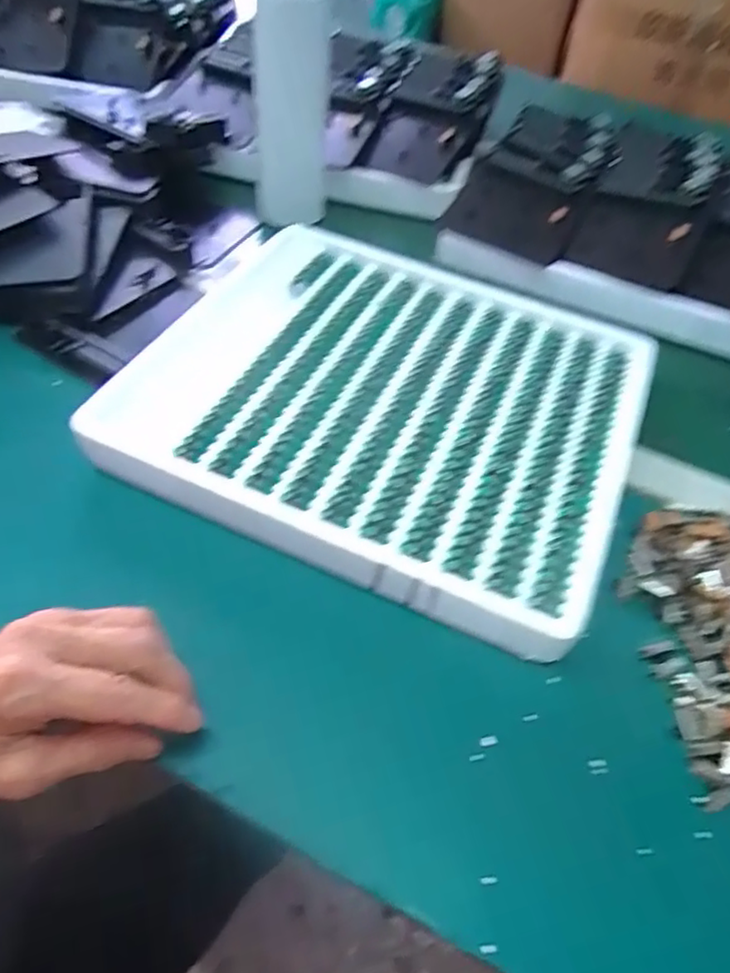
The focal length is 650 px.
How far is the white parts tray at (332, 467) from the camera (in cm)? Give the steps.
Edges: (70, 419), (597, 592)
True span: about 38.9 cm
Span in pixels = sqrt((597 - 70)^2 + (592 - 419)^2) = 555 px
Depth = focal length * true span / span in pixels = 650 * 38.9 / 555 = 45.6 cm
